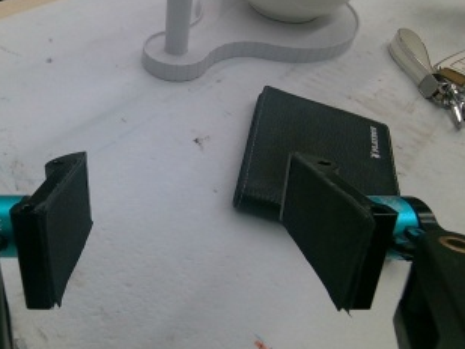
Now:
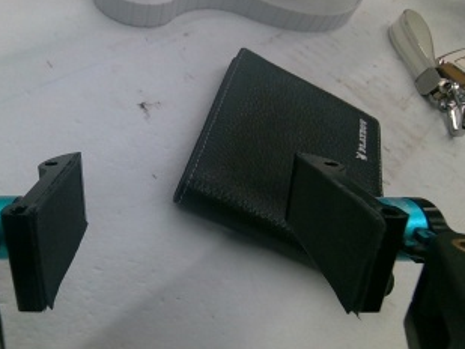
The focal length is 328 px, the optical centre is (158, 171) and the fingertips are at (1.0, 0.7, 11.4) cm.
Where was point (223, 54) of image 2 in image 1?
[251, 92]
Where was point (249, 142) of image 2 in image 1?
[282, 156]
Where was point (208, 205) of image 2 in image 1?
[259, 206]
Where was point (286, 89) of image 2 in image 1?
[305, 112]
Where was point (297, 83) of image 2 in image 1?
[313, 106]
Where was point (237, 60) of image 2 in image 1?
[262, 96]
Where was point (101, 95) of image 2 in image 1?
[165, 137]
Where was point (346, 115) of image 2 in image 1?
[358, 124]
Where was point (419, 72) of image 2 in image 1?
[420, 80]
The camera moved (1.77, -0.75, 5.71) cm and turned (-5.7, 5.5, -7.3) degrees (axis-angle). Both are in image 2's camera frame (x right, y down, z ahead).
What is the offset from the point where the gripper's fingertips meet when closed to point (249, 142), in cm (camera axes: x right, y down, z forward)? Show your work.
Match in image 1: (282, 156)
Lens distortion: small
With the camera's turn undone = (282, 156) rotated by (5.7, -5.5, 7.3) degrees = (251, 138)
Parallax in y = 138 - 142 = -4 px, too small to triangulate
Depth ≈ 15.9 cm
Right of the camera = (x - centre x) * depth / focal length = (249 - 158) * 15.9 / 328 = 4.4 cm
Down from the camera = (y - centre y) * depth / focal length = (142 - 171) * 15.9 / 328 = -1.4 cm
Offset = (right, down, depth) - fingertips = (4.4, -1.4, 15.9) - (1.0, 0.7, 11.4) = (3.4, -2.1, 4.5) cm
Would closing now pinch that exact spot? no
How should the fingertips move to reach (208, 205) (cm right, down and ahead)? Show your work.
Match in image 1: (259, 206)
Lens distortion: small
With the camera's turn undone = (259, 206) rotated by (5.7, -5.5, 7.3) degrees = (222, 183)
Parallax in y = 183 - 205 = -22 px
Pixels from centre = 183 - 171 = 12 px
Depth = (focal length * move down - pixels from centre * move ahead) / parallax = (328 * (-0.75) - 12 * 5.71) / (-22) = (-246 - 68.52) / (-22) = -314.52 / (-22) = 14.3 cm
Right of the camera = (x - centre x) * depth / focal length = (208 - 158) * 14.3 / 328 = 2.2 cm
Down from the camera = (y - centre y) * depth / focal length = (205 - 171) * 14.3 / 328 = 1.5 cm
Offset = (right, down, depth) - fingertips = (2.2, 1.5, 14.3) - (1.0, 0.7, 11.4) = (1.2, 0.8, 2.9) cm
Would closing now pinch that exact spot? no
